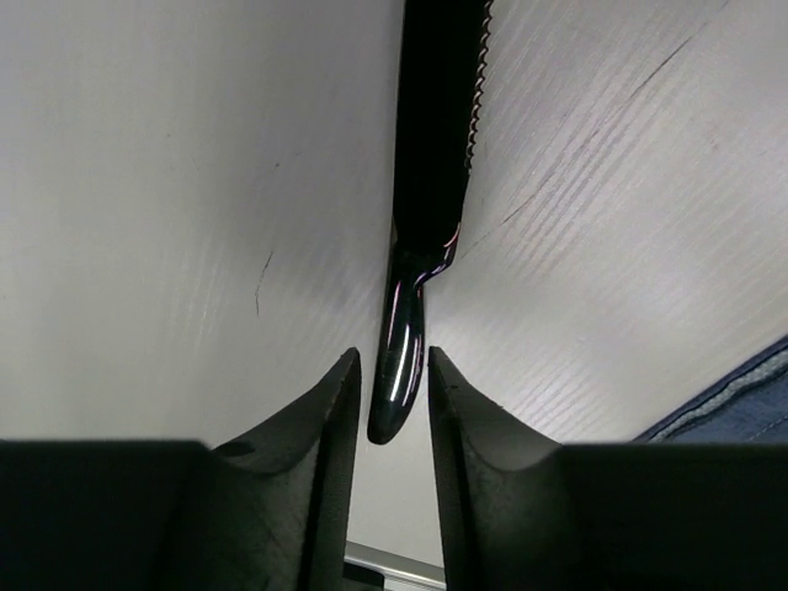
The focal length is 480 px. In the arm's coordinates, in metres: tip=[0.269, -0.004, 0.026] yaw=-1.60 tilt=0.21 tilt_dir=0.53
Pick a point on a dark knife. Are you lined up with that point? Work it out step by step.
Dark knife: pixel (445, 31)
Spot straight below the gripper: (395, 333)
Error right in the image ≈ 0.011 m
Error up in the image ≈ 0.087 m
Image right, in the arm's axes = (cos(yaw), sin(yaw)) = (cos(-1.60), sin(-1.60)) = (-0.029, -1.000)
Image up, in the arm's axes = (-sin(yaw), cos(yaw)) = (1.000, -0.029)
Move = error right * image right + error up * image up = 0.011 * (-0.029, -1.000) + 0.087 * (1.000, -0.029) = (0.087, -0.014) m
Goal = tip + move = (0.269, -0.004) + (0.087, -0.014) = (0.356, -0.018) m
Length of the move = sqrt(0.087^2 + (-0.014)^2) = 0.088 m
Lined up (within 0.02 m)? 0.088 >= 0.02, so no
